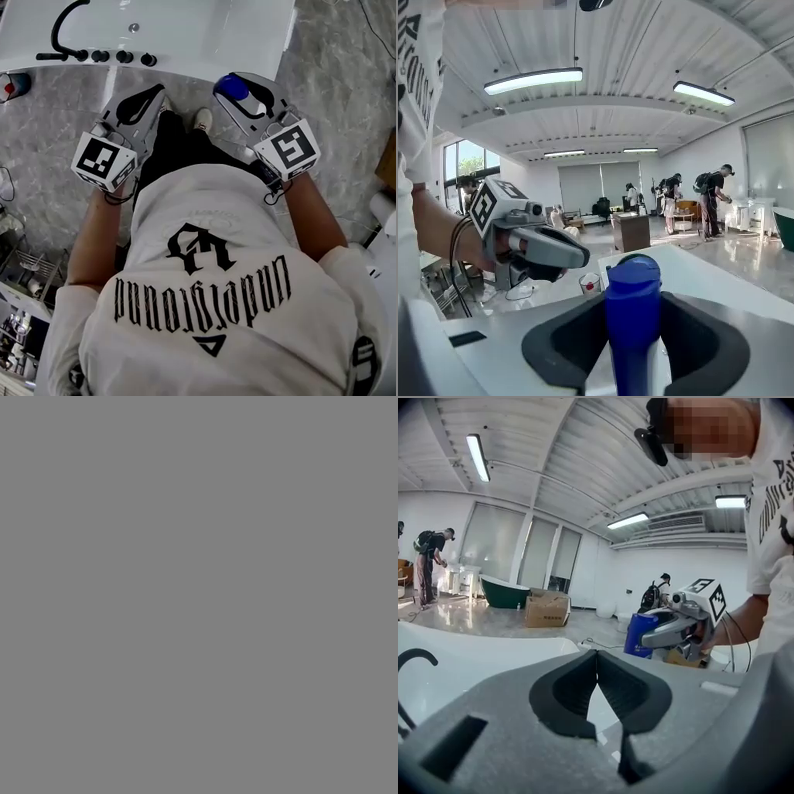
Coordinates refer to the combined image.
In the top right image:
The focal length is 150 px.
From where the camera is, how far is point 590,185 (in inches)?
217.30

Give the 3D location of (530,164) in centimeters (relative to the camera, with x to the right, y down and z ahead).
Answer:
(-244.4, -125.6, 569.8)

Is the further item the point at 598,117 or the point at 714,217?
the point at 598,117

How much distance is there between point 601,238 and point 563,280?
2089 millimetres

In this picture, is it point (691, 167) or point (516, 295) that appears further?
point (691, 167)

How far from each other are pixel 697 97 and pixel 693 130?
5.990 feet

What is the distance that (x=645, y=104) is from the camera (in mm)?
2577

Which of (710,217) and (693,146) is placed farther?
(693,146)

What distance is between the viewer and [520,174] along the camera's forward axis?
18.810ft

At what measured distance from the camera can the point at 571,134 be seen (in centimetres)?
427.6

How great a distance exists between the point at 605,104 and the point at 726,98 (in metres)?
2.03

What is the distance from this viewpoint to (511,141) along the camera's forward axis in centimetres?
408.7

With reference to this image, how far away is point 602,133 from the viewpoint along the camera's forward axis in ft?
14.25

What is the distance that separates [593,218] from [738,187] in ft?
16.11

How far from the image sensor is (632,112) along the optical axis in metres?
3.18

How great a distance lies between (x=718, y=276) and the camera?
0.68 m

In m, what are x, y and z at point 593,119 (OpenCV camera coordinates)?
(-0.115, -1.846, 3.495)
